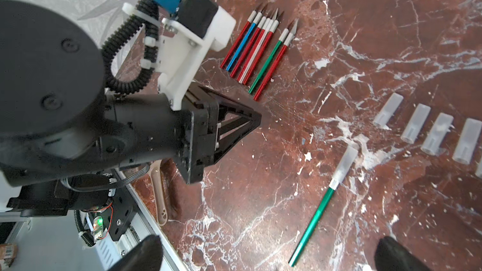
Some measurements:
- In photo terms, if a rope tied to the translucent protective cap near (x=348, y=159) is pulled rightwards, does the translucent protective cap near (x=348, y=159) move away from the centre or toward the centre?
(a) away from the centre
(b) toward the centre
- (a)
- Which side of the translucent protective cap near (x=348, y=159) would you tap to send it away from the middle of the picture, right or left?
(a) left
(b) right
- (a)
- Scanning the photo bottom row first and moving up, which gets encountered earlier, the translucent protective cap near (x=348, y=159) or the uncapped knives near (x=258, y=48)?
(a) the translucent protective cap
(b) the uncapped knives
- (a)
